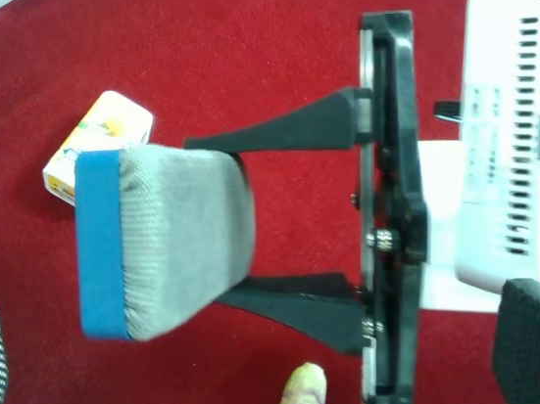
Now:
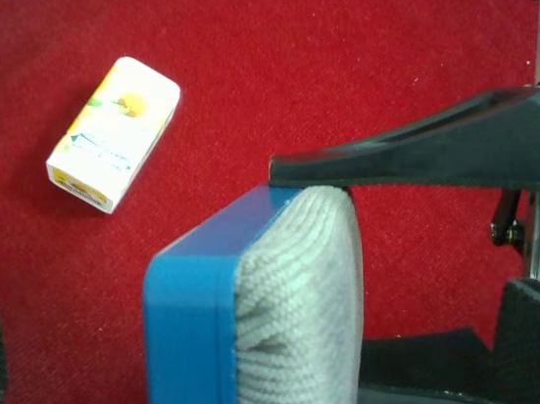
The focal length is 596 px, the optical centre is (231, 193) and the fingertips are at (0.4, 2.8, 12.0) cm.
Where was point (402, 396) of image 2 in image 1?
[274, 299]
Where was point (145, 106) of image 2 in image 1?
[123, 128]
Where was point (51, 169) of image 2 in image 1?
[46, 177]
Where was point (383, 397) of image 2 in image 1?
[262, 300]
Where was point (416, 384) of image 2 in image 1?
[284, 291]
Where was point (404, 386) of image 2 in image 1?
[274, 292]
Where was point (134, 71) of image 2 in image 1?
[116, 102]
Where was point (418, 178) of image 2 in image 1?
[273, 146]
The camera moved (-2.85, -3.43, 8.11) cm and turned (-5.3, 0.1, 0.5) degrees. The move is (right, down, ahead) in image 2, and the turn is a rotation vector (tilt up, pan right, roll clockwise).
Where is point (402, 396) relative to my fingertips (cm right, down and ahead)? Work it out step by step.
Match in image 1: (274, 299)
Lens distortion: small
With the camera's turn undone = (274, 299) rotated by (5.3, -0.1, -0.5) degrees = (273, 243)
Parallax in y = 243 - 396 = -153 px
Pixels from centre = 243 - 193 = 50 px
Depth = (focal length × move down - pixels from centre × move ahead) / parallax = (596 × (-3.43) - 50 × 8.11) / (-153) = (-2044.28 - 405.5) / (-153) = -2449.78 / (-153) = 16.0 cm
Right of the camera = (x - centre x) × depth / focal length = (402 - 231) × 16.0 / 596 = 4.6 cm
Down from the camera = (y - centre y) × depth / focal length = (396 - 193) × 16.0 / 596 = 5.4 cm
Offset = (right, down, depth) - fingertips = (4.6, 5.4, 16.0) - (0.4, 2.8, 12.0) = (4.2, 2.6, 4.0) cm
If I closed now, would that point be between the fingertips? no
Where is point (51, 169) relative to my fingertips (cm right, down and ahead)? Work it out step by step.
Match in image 1: (46, 177)
Lens distortion: small
With the camera's turn undone = (46, 177) rotated by (5.3, -0.1, -0.5) degrees = (43, 123)
Parallax in y = 123 - 169 = -46 px
Pixels from centre = 123 - 193 = -70 px
Depth = (focal length × move down - pixels from centre × move ahead) / parallax = (596 × (-3.43) - (-70) × 8.11) / (-46) = (-2044.28 - (-567.7)) / (-46) = -1476.58 / (-46) = 32.1 cm
Right of the camera = (x - centre x) × depth / focal length = (51 - 231) × 32.1 / 596 = -9.7 cm
Down from the camera = (y - centre y) × depth / focal length = (169 - 193) × 32.1 / 596 = -1.3 cm
Offset = (right, down, depth) - fingertips = (-9.7, -1.3, 32.1) - (0.4, 2.8, 12.0) = (-10.1, -4.1, 20.1) cm
If I closed now, would that point be between the fingertips? no
